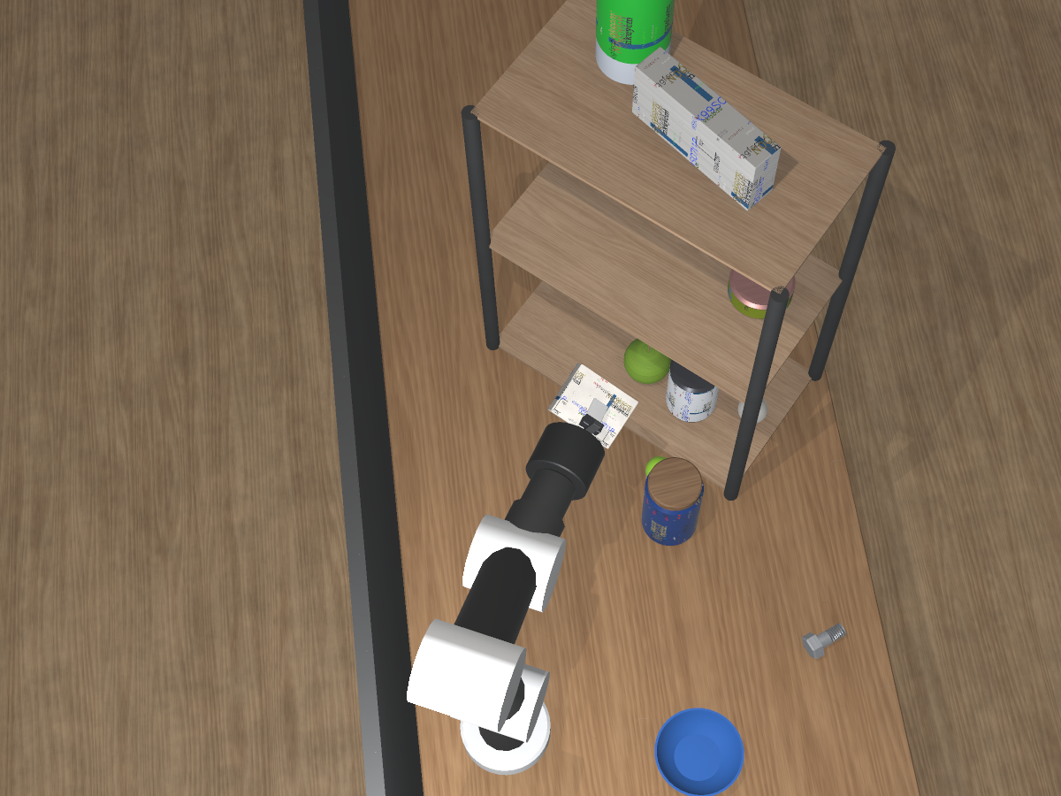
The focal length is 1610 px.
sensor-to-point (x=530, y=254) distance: 2.14 m
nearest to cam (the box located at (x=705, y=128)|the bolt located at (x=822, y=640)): the box
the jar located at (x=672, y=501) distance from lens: 2.15 m
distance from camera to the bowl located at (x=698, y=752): 2.16 m
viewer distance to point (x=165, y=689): 2.94 m
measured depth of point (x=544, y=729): 2.14 m
